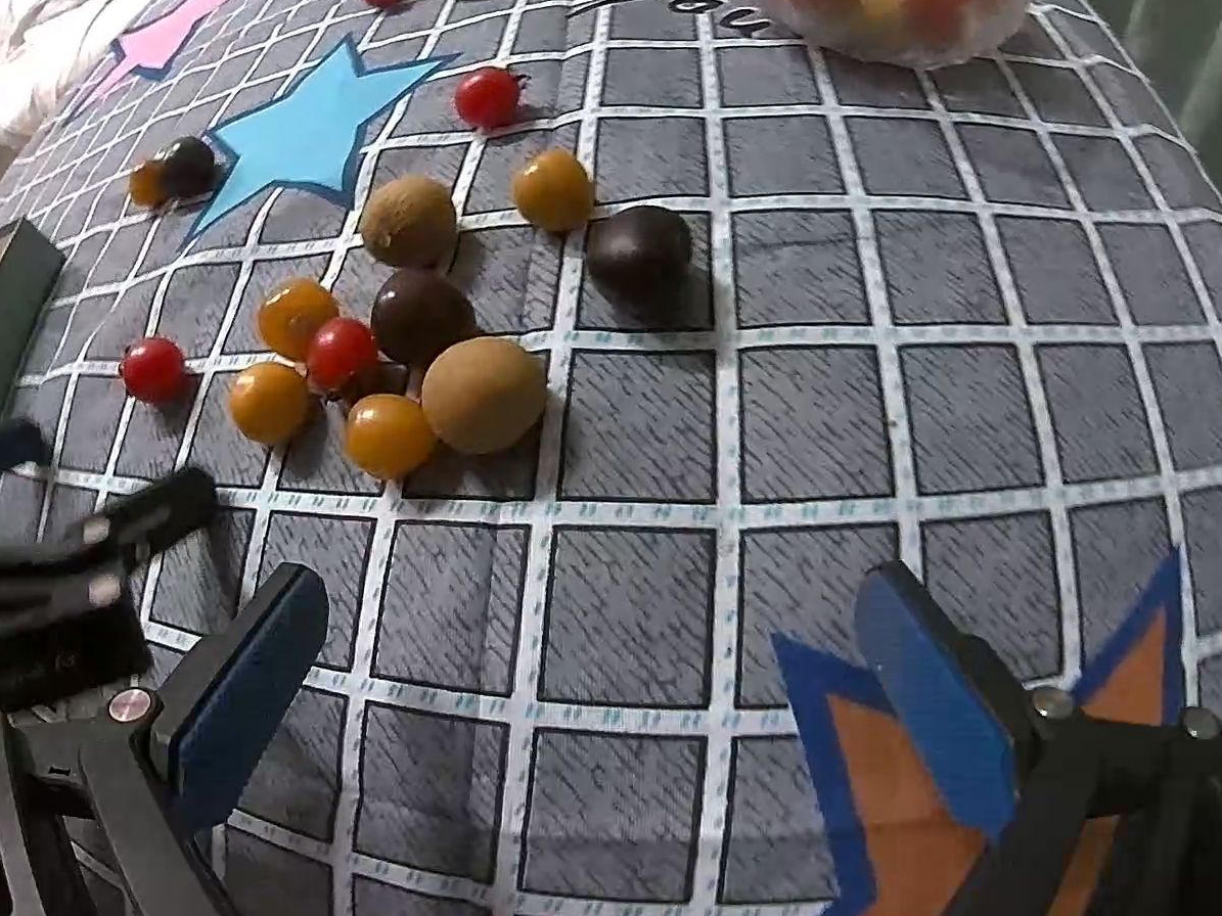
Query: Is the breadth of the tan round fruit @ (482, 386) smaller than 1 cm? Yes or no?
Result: No
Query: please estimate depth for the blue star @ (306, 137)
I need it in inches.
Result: 8.8
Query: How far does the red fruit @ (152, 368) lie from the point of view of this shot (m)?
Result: 0.163
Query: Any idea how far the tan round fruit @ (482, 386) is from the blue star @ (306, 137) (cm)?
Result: 16.7
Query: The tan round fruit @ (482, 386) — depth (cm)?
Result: 13.0
